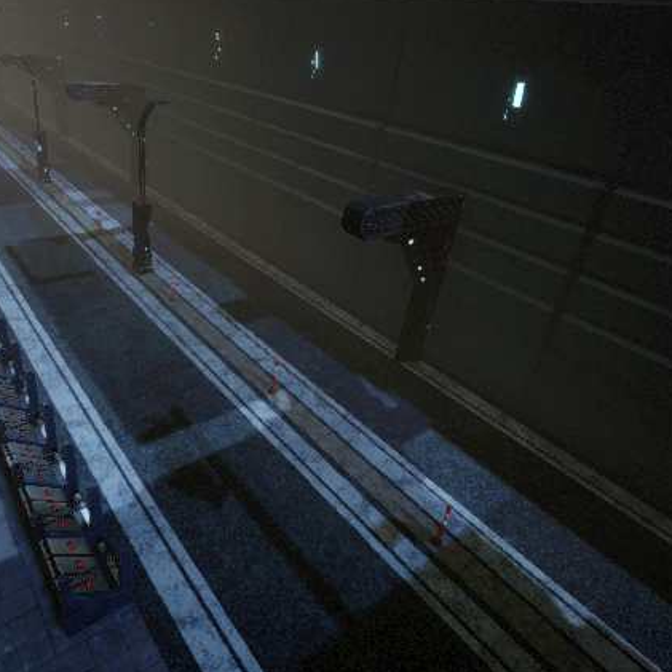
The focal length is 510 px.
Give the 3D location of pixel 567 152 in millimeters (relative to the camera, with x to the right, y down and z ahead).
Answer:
(4778, -3886, 11109)

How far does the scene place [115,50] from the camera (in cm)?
2457

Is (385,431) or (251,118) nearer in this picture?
(385,431)

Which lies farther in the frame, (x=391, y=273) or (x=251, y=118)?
(x=251, y=118)

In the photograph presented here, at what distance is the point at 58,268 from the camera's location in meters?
16.2

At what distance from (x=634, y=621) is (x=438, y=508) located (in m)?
3.38

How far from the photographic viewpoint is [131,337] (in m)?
13.7

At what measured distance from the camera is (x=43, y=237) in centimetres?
1814

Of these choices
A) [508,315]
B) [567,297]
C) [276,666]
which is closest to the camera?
[276,666]

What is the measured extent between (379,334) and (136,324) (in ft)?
24.0

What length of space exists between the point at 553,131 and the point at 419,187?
3.45m

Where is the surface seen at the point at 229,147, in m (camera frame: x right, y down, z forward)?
(-4.23, -7.44, 19.22)

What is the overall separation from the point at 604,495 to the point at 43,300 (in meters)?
15.3

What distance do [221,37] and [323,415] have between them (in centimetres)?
1483

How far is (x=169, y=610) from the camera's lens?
789 cm

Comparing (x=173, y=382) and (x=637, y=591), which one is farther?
(x=173, y=382)

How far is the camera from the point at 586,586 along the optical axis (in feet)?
32.4

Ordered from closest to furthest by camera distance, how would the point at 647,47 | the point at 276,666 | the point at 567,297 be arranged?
the point at 276,666 → the point at 647,47 → the point at 567,297

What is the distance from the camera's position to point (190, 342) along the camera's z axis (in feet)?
45.8

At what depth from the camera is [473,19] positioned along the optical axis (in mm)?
11404

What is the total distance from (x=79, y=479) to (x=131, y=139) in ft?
64.5

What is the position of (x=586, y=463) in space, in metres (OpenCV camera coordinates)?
(5.60, 2.84, 12.71)

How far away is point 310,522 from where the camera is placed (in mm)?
9773
